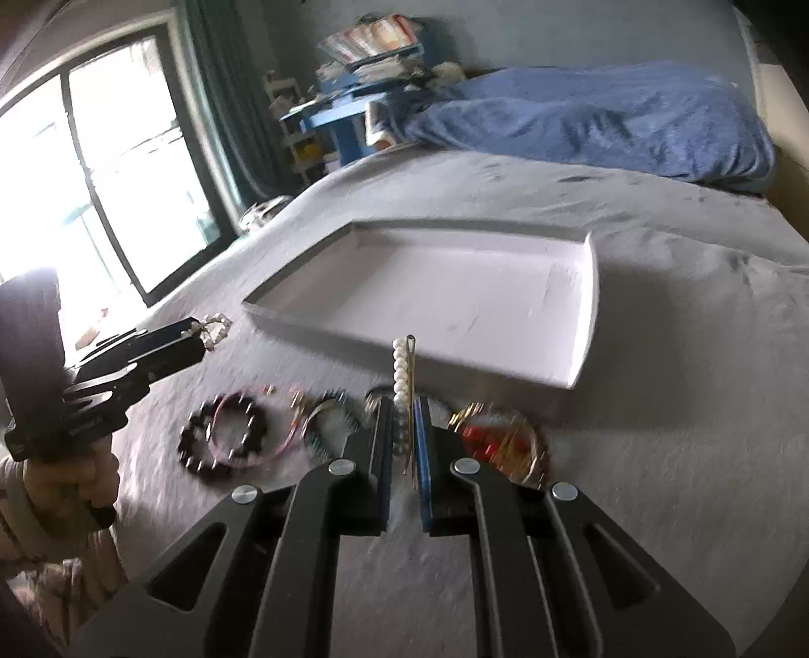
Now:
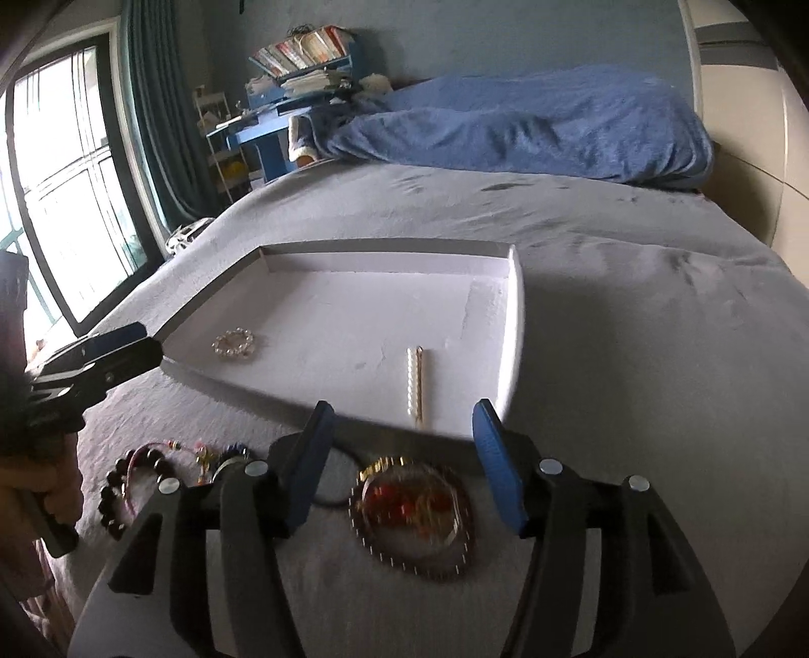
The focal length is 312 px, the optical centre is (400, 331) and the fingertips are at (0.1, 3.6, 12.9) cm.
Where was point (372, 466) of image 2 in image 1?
[462, 411]
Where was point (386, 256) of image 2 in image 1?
[472, 236]
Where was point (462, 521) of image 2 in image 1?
[538, 464]
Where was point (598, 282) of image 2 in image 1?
[664, 272]
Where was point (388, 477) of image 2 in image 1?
[476, 421]
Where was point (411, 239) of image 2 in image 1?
[495, 221]
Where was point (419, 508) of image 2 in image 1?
[502, 448]
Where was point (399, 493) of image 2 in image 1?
[485, 435]
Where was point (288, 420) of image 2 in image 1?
[384, 370]
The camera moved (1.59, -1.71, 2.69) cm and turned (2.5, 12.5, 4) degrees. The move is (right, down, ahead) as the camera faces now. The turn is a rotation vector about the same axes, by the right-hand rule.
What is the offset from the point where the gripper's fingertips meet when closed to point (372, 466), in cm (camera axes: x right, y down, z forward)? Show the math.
Same point in image 1: (462, 411)
Lens distortion: too large to triangulate
Estimated depth ~ 14.6 cm
Right of the camera ~ -1.4 cm
Down from the camera ~ 6.8 cm
From the fingertips = (right, down, depth) - fingertips = (-1.4, 6.8, 14.6) - (0.1, 3.6, 12.9) = (-1.5, 3.2, 1.7) cm
Between the fingers? no
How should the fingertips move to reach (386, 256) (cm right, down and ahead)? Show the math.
Same point in image 1: (472, 236)
Lens distortion: too large to triangulate
Estimated depth ~ 29.7 cm
Right of the camera ~ -1.4 cm
Down from the camera ~ -7.3 cm
From the fingertips = (right, down, depth) - fingertips = (-1.4, -7.3, 29.7) - (0.1, 3.6, 12.9) = (-1.5, -10.9, 16.8) cm
Between the fingers? no
